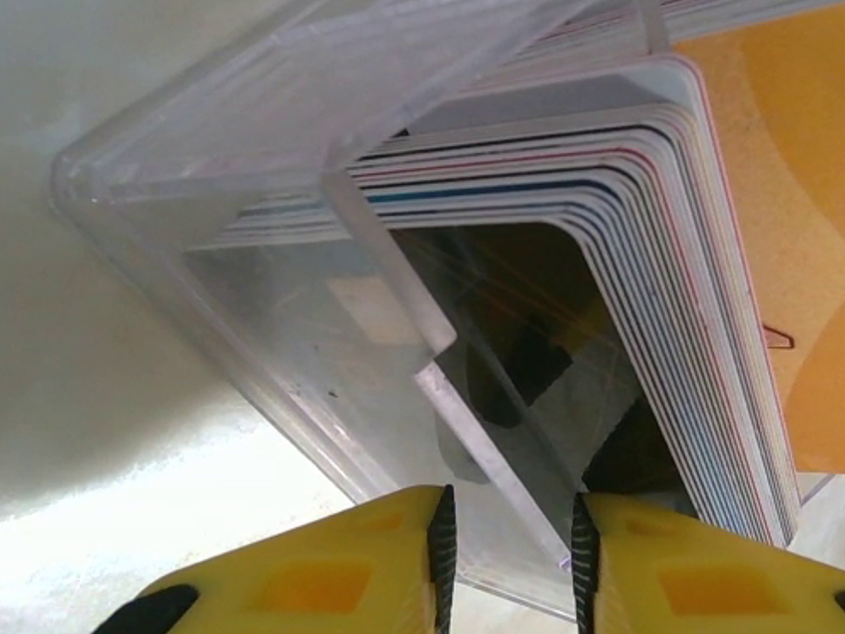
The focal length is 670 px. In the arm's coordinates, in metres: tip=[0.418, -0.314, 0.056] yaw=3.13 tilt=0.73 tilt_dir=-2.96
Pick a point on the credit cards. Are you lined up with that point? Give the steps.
Credit cards: at (828, 237)
Going straight down, the gripper lands at: (516, 520)
Offset right in the picture ≈ 0.030 m
Offset up in the picture ≈ 0.041 m
Picture right, in the arm's axes = (cos(yaw), sin(yaw)) = (cos(3.13), sin(3.13)) = (-1.000, 0.012)
Picture up, in the arm's axes = (-sin(yaw), cos(yaw)) = (-0.012, -1.000)
Move = offset right × picture right + offset up × picture up = 0.030 × (-1.000, 0.012) + 0.041 × (-0.012, -1.000) = (-0.030, -0.041) m
Target = tip + move = (0.418, -0.314) + (-0.030, -0.041) = (0.388, -0.355) m
Distance to move = √((-0.030)² + (-0.041)²) = 0.051 m
Lined up (within 0.02 m)? 0.051 ≥ 0.02, so no
